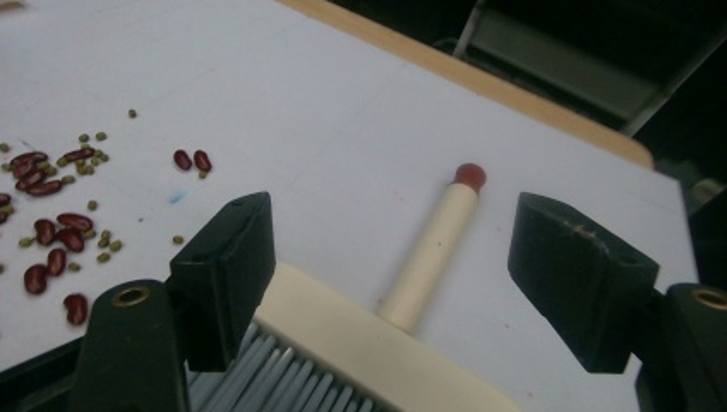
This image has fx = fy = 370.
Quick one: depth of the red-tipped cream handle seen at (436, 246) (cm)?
I'd estimate 23.2 centimeters.
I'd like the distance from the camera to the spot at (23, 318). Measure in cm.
15.8 centimeters from the camera.
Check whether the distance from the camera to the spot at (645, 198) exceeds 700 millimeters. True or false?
False
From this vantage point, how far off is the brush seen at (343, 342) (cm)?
Somewhere near 16.3 centimeters.
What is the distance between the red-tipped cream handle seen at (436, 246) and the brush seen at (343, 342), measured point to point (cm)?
approx 9.5 centimeters
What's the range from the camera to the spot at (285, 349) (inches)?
The depth is 6.5 inches.
